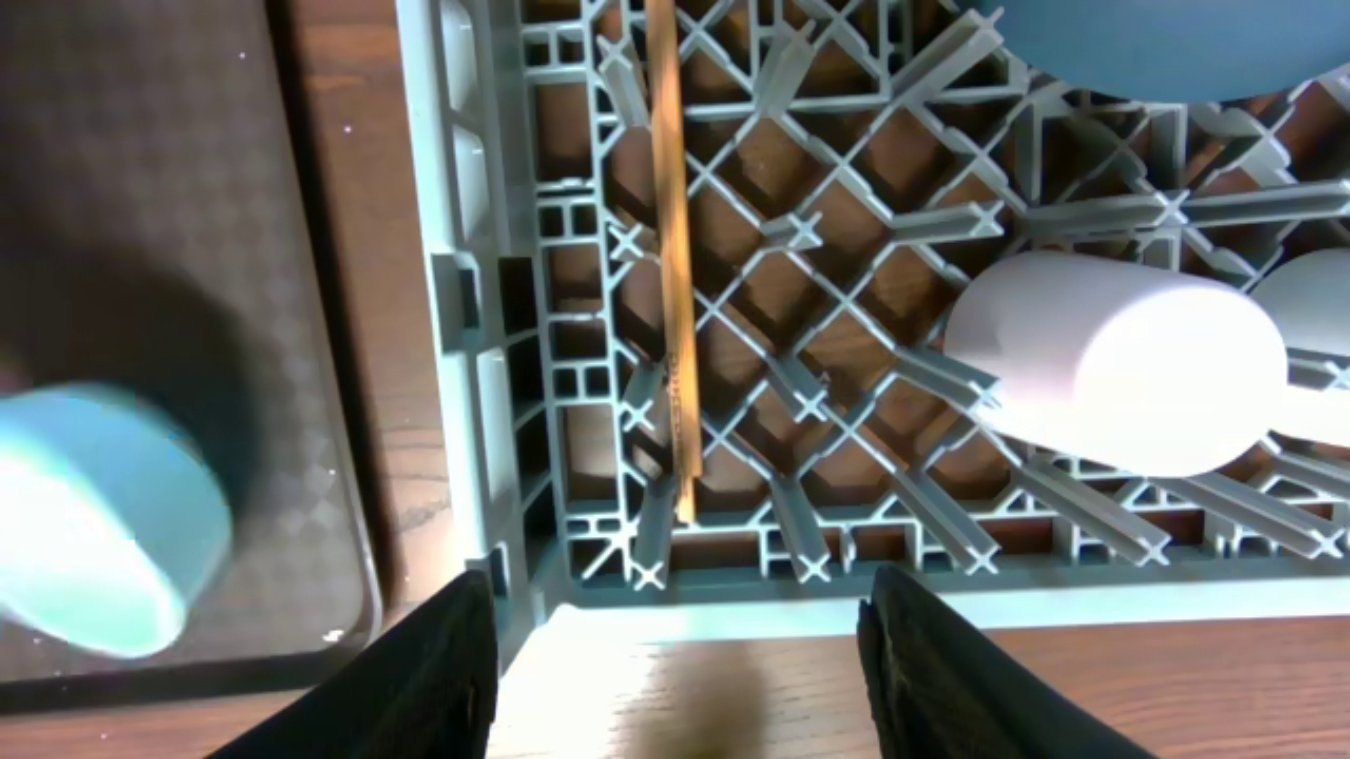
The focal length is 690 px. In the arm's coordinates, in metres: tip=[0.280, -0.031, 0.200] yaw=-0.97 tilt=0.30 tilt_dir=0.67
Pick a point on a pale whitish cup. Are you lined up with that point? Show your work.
Pale whitish cup: pixel (1131, 351)
Where the gripper would land: (681, 403)
Gap right in the image ~ 0.126 m
Gap up in the image ~ 0.030 m
Image right, in the arm's axes = (cos(yaw), sin(yaw)) = (cos(-0.97), sin(-0.97)) = (0.565, -0.825)
Image up, in the arm's axes = (-sin(yaw), cos(yaw)) = (0.825, 0.565)
Move = gap right * image right + gap up * image up = 0.126 * (0.565, -0.825) + 0.030 * (0.825, 0.565) = (0.096, -0.087) m
Goal = tip + move = (0.280, -0.031) + (0.096, -0.087) = (0.376, -0.118) m
Length of the move = sqrt(0.096**2 + (-0.087)**2) = 0.130 m
Lined up (within 0.02 m)? 0.130 >= 0.02, so no
